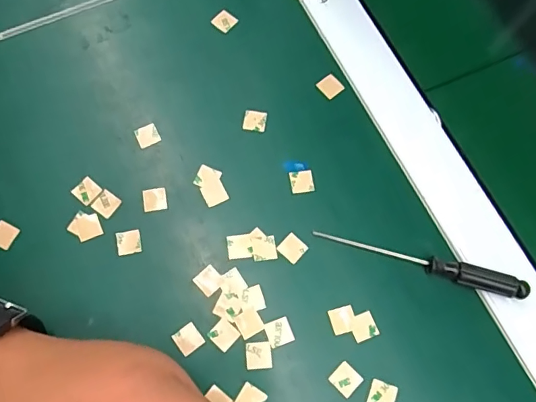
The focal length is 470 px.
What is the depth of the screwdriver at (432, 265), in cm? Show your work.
Edges: (312, 232), (529, 294)
True size across the line of sight ≈ 14.3 cm
Apparent size = √((529 − 312)² + (294 − 232)²) = 226 px
Depth = focal length × true size / apparent size = 470 × 14.3 / 226 = 29.7 cm
